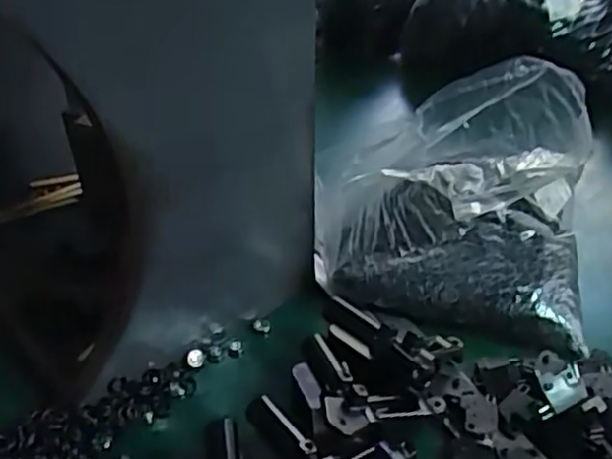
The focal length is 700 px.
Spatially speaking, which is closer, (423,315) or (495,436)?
(495,436)

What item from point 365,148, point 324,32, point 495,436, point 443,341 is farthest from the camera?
point 324,32

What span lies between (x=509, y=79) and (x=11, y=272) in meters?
0.396

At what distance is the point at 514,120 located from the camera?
1.643 ft

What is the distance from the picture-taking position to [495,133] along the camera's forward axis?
503 millimetres

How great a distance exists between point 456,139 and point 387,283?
11.6cm

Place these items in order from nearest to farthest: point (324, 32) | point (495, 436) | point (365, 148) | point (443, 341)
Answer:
point (495, 436), point (443, 341), point (365, 148), point (324, 32)

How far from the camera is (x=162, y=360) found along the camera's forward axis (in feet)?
1.554

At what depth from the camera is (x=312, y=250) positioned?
56.0 cm

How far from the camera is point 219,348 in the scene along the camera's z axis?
19.60 inches

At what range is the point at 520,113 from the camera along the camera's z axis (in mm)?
496

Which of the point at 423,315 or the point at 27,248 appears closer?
the point at 423,315

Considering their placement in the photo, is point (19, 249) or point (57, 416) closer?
point (57, 416)

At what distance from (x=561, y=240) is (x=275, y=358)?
239 millimetres

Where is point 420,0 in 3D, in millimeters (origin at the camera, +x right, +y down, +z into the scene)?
(146, -293, 891)

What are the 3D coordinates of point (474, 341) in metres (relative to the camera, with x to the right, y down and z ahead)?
(0.121, 0.080, 0.499)

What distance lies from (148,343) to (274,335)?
0.089m

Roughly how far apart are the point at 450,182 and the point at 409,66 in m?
0.476

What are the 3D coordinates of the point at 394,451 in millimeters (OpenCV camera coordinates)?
(49, 123, 387)

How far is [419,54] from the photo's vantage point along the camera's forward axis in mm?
912

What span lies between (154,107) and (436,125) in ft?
0.635

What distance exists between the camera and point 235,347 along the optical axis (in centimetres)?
49.9

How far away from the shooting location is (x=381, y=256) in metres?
0.526
